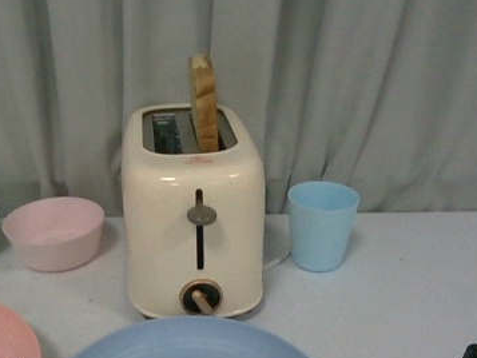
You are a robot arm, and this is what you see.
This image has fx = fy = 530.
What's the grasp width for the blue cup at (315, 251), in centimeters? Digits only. 6.7
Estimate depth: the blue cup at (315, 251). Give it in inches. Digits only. 23.1
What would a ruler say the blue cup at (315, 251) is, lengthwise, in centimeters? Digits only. 10.5
